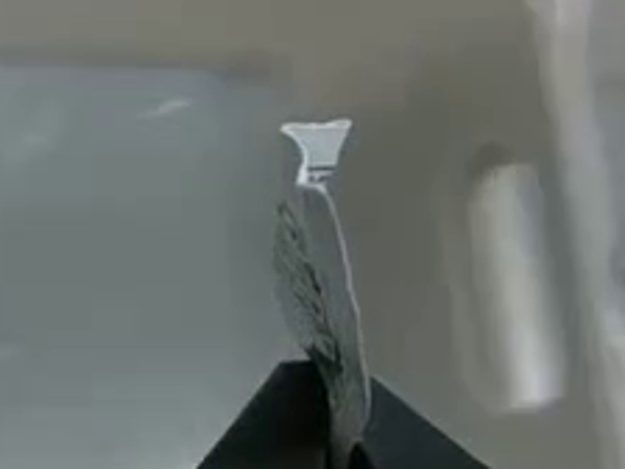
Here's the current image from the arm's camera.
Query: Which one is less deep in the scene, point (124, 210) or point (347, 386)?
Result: In the depth comparison of point (124, 210) and point (347, 386), the closer one is point (347, 386).
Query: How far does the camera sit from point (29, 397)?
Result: From the viewpoint of this photo, point (29, 397) is 18.9 cm away.
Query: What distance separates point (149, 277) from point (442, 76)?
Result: The distance from point (149, 277) to point (442, 76) is 8.1 cm.
